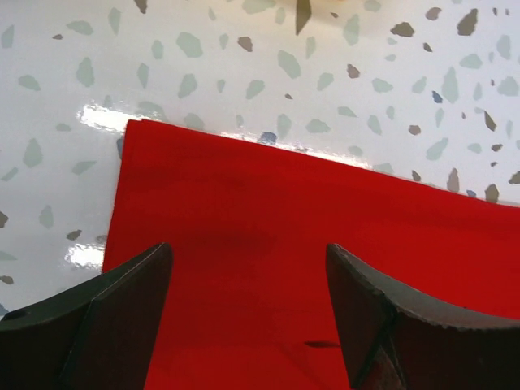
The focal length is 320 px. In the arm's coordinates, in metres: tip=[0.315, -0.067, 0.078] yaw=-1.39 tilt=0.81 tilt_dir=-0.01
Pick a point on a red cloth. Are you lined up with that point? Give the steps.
Red cloth: at (248, 213)
Where the gripper would land if lowered straight down: (232, 229)
Error right in the image ≈ 0.010 m
Error up in the image ≈ 0.010 m
Image right, in the arm's axes = (cos(yaw), sin(yaw)) = (cos(-1.39), sin(-1.39)) = (0.180, -0.984)
Image up, in the arm's axes = (-sin(yaw), cos(yaw)) = (0.984, 0.180)
Move = error right · image right + error up · image up = 0.010 · (0.180, -0.984) + 0.010 · (0.984, 0.180) = (0.012, -0.008) m
Target = tip + move = (0.315, -0.067) + (0.012, -0.008) = (0.327, -0.075) m
Distance to move = √(0.012² + (-0.008)²) = 0.014 m
Lined up (within 0.02 m)? 0.014 < 0.02, so yes
